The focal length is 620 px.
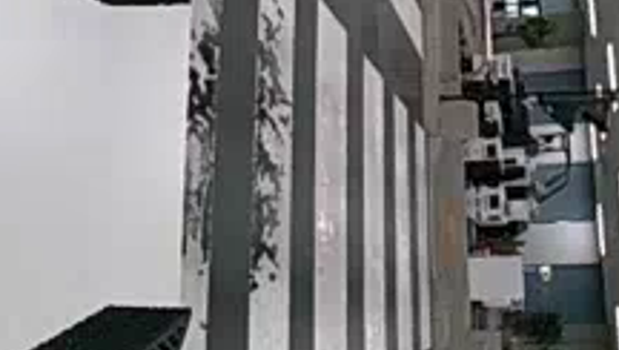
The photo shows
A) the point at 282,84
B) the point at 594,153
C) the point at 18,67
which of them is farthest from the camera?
the point at 594,153

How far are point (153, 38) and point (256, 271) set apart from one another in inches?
79.44

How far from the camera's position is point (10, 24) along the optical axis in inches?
21.04

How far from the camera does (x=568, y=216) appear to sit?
501.06 inches

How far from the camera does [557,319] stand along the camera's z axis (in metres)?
12.902

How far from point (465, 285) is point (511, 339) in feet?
22.575

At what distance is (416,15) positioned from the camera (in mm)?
6476

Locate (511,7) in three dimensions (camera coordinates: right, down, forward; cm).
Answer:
(411.2, -341.5, 1210.0)

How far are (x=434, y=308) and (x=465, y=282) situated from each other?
3.652ft

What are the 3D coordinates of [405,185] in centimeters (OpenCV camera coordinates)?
(86.3, 9.0, 546.4)

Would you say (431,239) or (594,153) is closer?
(431,239)

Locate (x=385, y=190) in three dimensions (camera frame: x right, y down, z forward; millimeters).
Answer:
(597, 122, 4767)

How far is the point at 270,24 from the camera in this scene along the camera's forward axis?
290.0 cm

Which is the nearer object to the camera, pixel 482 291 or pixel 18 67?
pixel 18 67

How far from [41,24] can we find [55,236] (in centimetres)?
18.1

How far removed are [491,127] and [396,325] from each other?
5.113m

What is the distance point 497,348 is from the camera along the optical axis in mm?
7997

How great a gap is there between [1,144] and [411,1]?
20.240ft

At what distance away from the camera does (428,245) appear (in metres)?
6.426

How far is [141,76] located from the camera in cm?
69.1

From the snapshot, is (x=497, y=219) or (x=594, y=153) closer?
(x=497, y=219)

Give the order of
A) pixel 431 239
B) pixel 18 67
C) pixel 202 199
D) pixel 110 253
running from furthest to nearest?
pixel 431 239
pixel 202 199
pixel 110 253
pixel 18 67

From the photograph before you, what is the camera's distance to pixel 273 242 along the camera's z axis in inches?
111.43
